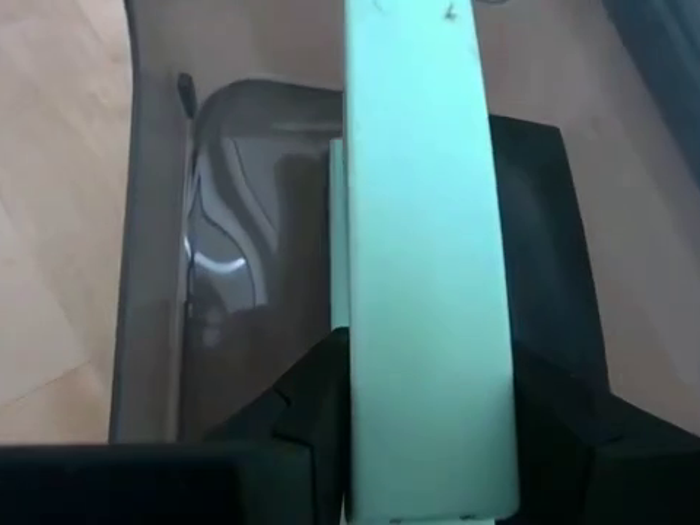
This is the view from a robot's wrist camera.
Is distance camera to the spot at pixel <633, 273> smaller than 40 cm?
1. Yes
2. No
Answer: 1.
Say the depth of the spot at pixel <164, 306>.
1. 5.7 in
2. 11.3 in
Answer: 1.
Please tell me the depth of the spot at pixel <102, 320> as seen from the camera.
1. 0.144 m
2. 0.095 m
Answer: 1.
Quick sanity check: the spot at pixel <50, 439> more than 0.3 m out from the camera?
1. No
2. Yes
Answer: 1.
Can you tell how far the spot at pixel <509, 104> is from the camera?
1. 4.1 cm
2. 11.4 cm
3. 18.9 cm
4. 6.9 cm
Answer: 3.
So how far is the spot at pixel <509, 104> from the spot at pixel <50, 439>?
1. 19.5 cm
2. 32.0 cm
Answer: 1.
